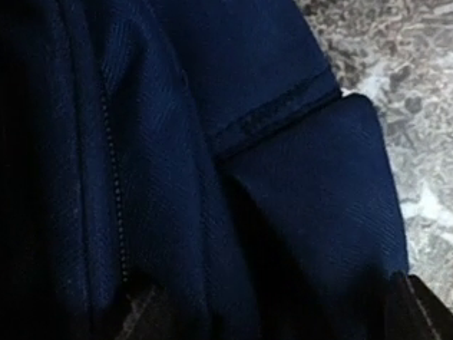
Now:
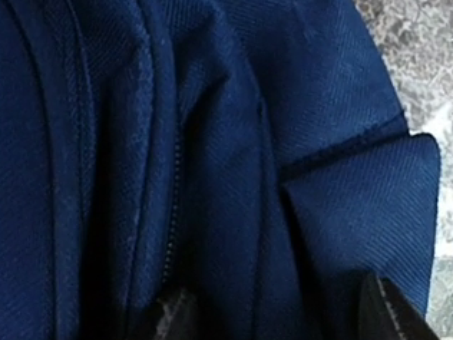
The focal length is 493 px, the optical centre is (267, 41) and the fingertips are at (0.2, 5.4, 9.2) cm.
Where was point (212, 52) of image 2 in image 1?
[128, 18]
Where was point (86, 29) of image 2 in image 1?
out of view
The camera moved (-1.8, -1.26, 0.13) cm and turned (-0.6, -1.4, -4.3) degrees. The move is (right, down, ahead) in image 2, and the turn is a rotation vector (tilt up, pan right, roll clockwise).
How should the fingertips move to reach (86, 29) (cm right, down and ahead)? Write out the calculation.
Same point in image 1: out of view, so can't triangulate
Estimated depth: about 9.6 cm
Right of the camera: about -3.7 cm
Down from the camera: about -0.3 cm
Offset = (right, down, depth) - fingertips = (-3.7, -0.3, 9.6) - (0.2, 5.4, 9.2) = (-3.9, -5.7, 0.4) cm
Is that point where the fingertips would close? no
